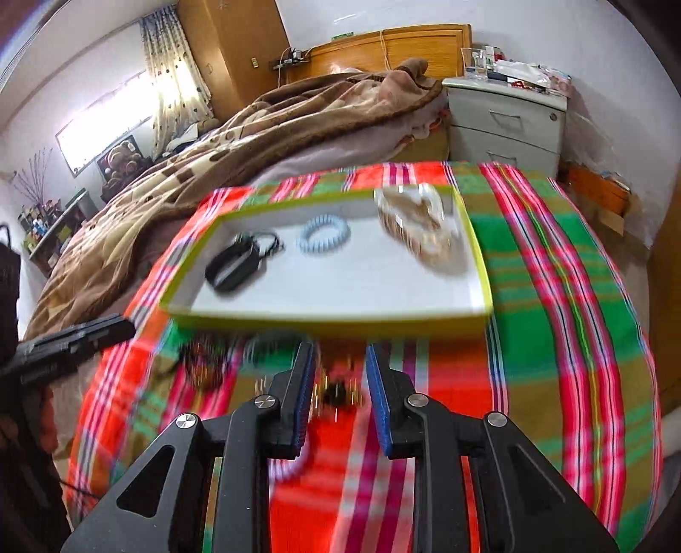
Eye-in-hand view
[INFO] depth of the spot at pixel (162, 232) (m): 0.455
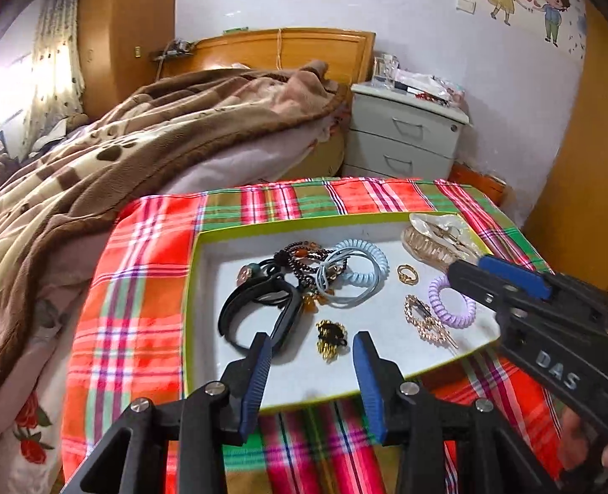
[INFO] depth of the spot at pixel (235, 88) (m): 0.887
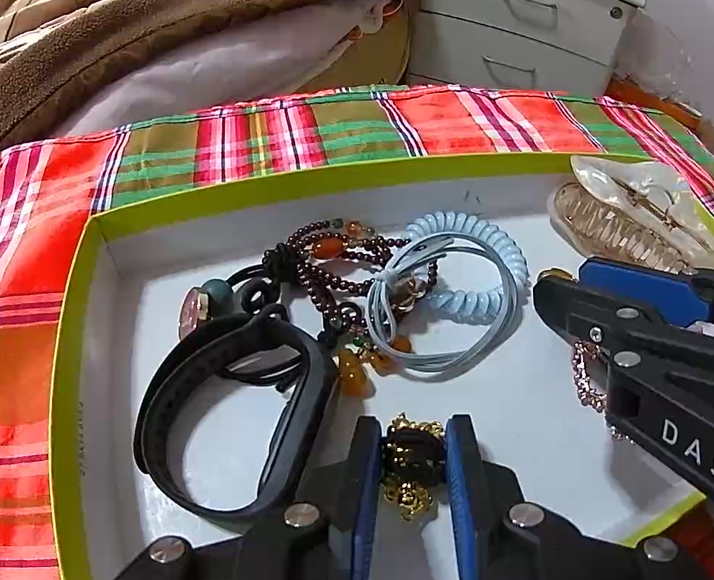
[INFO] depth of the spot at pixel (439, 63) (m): 0.782
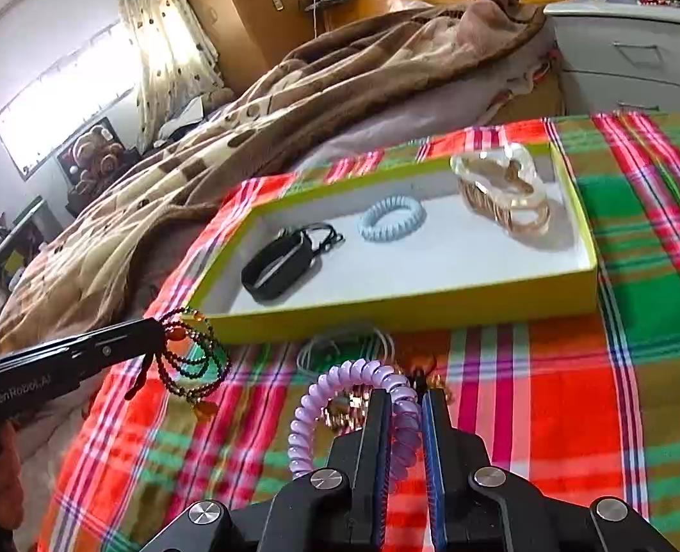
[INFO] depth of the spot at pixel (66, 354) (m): 0.145
